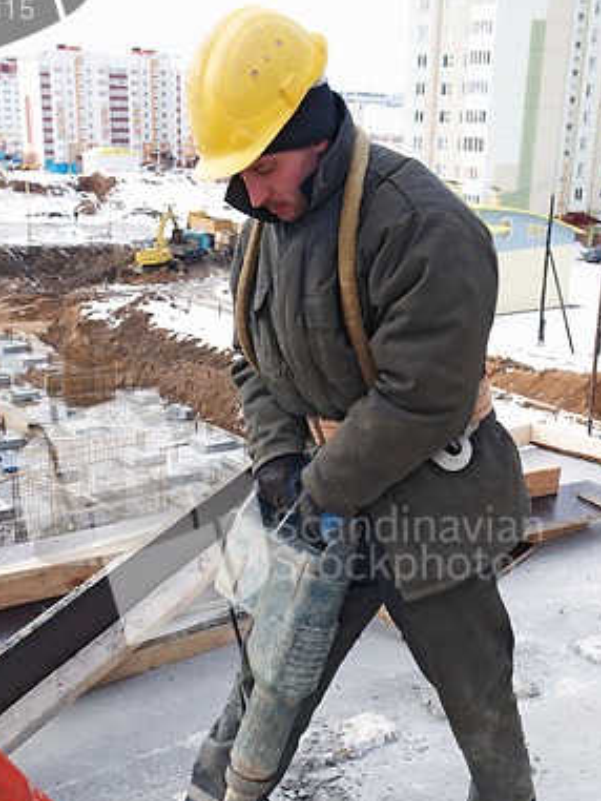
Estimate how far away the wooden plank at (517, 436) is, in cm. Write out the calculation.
Endpoints: (505, 429), (531, 429)
True size ≈ 15.3 cm
Size in pixels = 531 - 505 = 26 px
Focal length ≈ 1000 px
Distance = focal length × true size / size in pixels = 1000 × 15.3 / 26 = 588.5 cm
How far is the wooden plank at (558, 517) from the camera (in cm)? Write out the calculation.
Endpoints: (526, 536), (599, 513)
True size ≈ 35.4 cm
Size in pixels = √((599 - 526)² + (536 - 513)²) = 77 px
Distance = focal length × true size / size in pixels = 1000 × 35.4 / 77 = 459.7 cm
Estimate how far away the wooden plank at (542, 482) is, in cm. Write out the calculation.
Endpoints: (523, 474), (560, 474)
True size ≈ 17.8 cm
Size in pixels = 560 - 523 = 37 px
Distance = focal length × true size / size in pixels = 1000 × 17.8 / 37 = 481.1 cm
